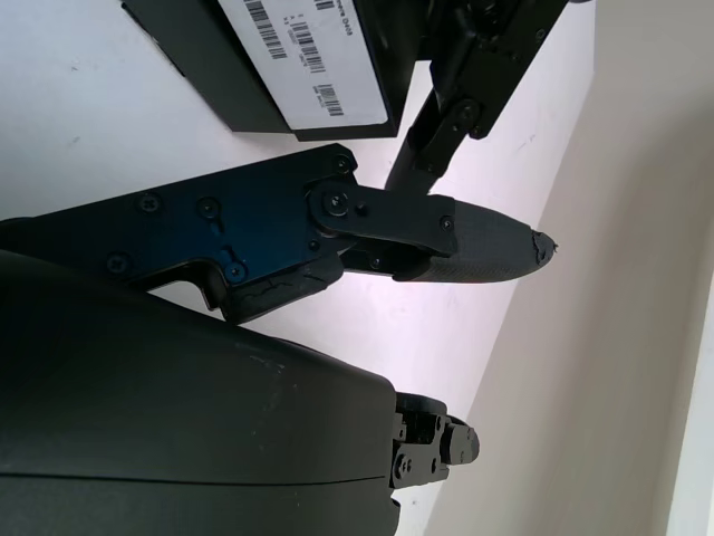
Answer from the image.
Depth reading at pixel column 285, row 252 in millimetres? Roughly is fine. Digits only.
80
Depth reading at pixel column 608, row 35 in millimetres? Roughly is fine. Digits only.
776
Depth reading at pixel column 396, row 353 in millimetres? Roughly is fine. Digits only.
388
